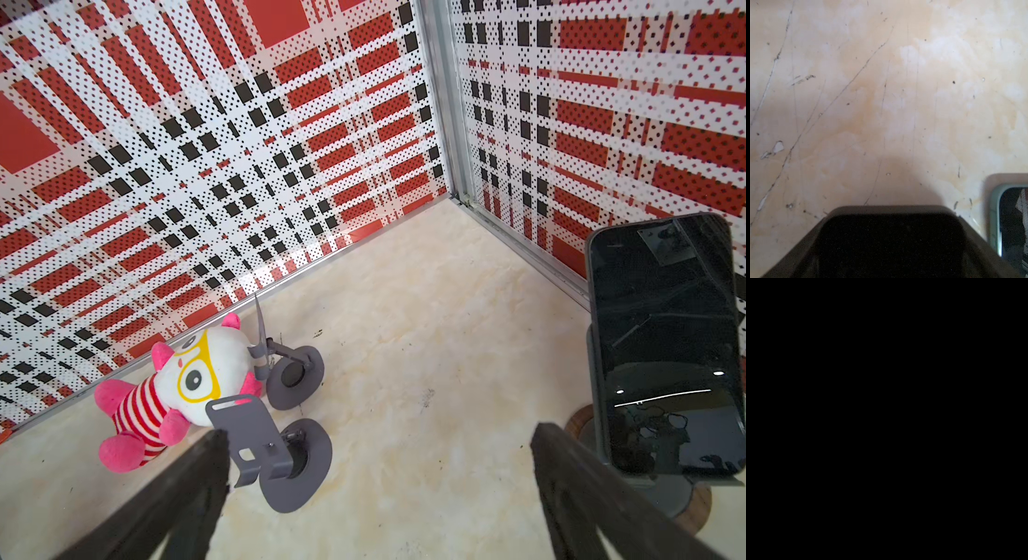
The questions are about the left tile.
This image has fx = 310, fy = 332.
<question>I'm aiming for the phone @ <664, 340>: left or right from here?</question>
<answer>right</answer>
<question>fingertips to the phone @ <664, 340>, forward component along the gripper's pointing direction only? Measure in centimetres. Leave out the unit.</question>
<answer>8.6</answer>
